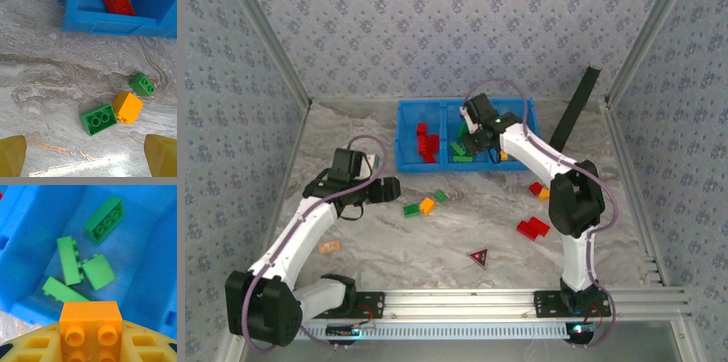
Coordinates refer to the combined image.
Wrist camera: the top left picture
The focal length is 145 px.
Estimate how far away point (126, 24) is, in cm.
20.6
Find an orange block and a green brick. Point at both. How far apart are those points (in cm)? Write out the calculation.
Orange block: pixel (128, 107), depth: about 21.9 cm
Green brick: pixel (99, 119), depth: about 21.4 cm
Gap in the image plane: about 4.8 cm
Depth gap = 21.9 - 21.4 = 0.5 cm
Straight-line distance = sqrt(gap in the image plane^2 + depth gap^2) = sqrt(4.8^2 + 0.5^2) = 4.8 cm
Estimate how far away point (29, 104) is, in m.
0.207
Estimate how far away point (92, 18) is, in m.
0.186
